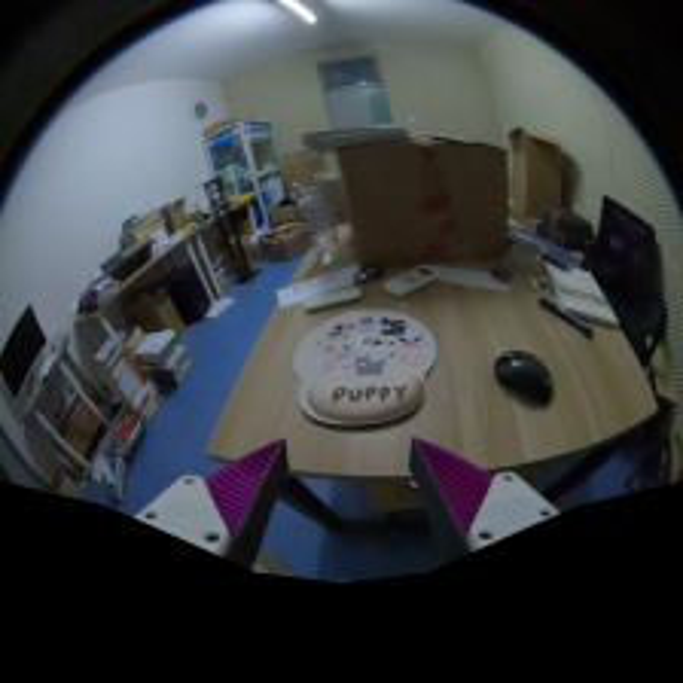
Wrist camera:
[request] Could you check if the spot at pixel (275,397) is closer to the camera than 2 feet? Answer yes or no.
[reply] Yes.
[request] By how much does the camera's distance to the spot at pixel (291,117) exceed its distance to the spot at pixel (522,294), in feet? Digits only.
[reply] 7.5
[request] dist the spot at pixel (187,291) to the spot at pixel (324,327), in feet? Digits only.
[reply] 6.5
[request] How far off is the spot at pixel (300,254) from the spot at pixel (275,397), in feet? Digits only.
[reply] 8.5
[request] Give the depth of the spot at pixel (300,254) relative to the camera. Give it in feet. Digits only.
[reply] 9.0
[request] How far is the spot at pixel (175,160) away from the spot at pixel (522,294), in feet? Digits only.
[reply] 11.2
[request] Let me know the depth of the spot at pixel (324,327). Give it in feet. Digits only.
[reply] 1.7
